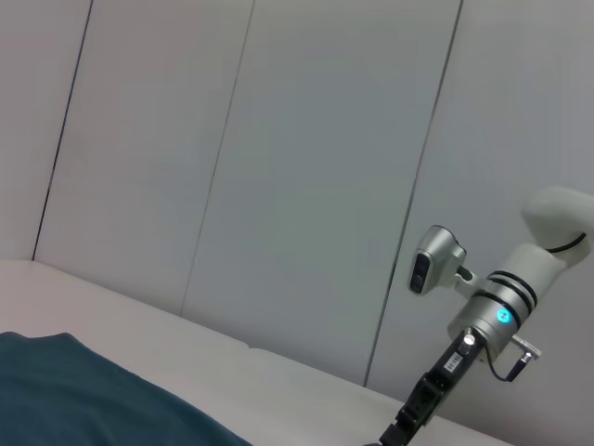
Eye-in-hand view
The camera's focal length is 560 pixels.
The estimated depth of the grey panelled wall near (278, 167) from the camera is 103 cm.
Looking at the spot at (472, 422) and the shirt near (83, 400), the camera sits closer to the shirt near (83, 400).
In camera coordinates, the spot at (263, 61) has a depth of 106 cm.
